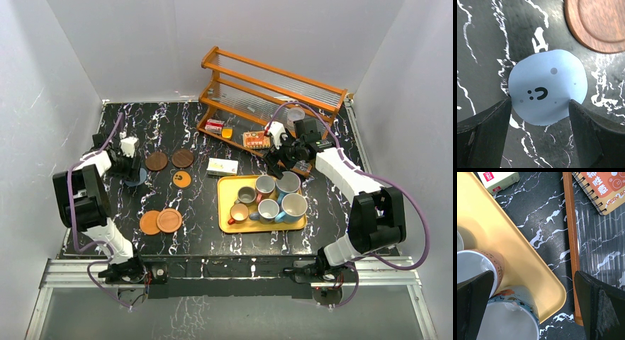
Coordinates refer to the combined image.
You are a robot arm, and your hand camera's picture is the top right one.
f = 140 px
Quick check: width of the blue-grey coaster at pixel (x=547, y=87)?

81mm

So how far away from us is the blue-grey coaster at pixel (x=547, y=87) in this picture?

141mm

